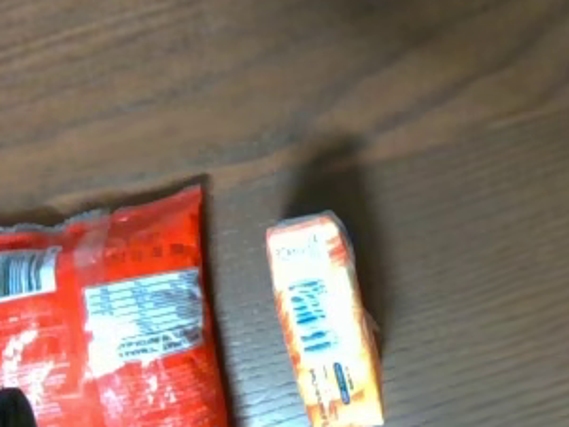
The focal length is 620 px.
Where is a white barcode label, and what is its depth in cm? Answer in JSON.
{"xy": [0, 276], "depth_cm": 23.5}
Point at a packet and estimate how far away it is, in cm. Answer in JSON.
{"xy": [320, 307], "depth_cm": 20.7}
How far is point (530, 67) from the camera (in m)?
0.257
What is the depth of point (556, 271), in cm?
25.7
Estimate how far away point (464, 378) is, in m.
0.258
